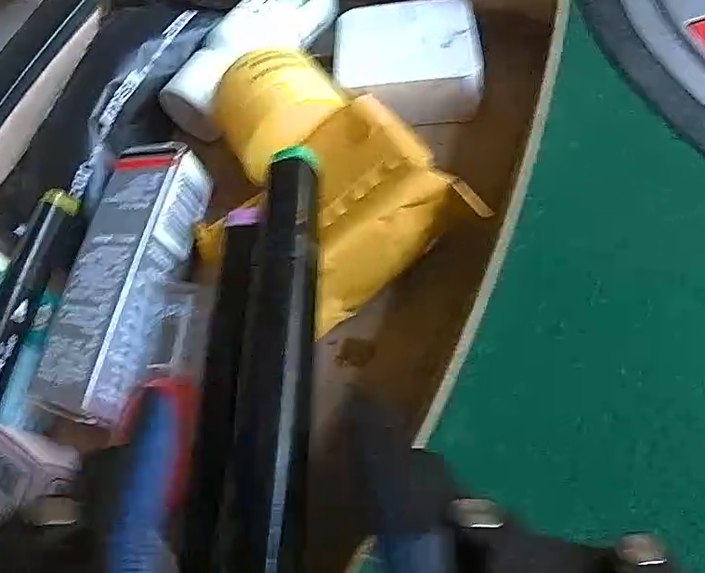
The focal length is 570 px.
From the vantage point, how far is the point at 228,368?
0.134 meters

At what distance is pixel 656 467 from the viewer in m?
0.136

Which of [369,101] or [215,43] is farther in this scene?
[215,43]

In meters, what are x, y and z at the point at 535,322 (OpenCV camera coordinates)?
(0.054, 0.011, 0.162)

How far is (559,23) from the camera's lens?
0.523 ft

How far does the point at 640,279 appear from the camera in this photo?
15.9 centimetres

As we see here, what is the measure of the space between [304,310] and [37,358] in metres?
0.099

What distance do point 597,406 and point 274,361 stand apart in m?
0.092

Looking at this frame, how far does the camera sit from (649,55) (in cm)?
19.0

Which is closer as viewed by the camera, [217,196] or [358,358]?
[358,358]

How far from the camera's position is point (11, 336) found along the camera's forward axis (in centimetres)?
16.2

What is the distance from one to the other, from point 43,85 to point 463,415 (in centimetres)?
21.8

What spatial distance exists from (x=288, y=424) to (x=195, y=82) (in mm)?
129

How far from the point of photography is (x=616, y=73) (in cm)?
19.0

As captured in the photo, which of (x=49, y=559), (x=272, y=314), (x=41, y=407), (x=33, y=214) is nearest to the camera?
(x=49, y=559)

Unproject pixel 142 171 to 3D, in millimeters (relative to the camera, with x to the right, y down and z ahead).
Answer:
(-68, -37, 174)

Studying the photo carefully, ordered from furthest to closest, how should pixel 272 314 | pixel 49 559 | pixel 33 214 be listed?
pixel 33 214
pixel 272 314
pixel 49 559

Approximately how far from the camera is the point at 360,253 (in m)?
0.147

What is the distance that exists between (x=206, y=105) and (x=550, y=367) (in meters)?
0.140

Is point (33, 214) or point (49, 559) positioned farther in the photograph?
point (33, 214)

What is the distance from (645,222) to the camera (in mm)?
165

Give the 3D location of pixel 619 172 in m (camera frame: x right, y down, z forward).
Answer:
(0.091, -0.036, 0.175)

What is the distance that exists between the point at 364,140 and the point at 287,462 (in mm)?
88
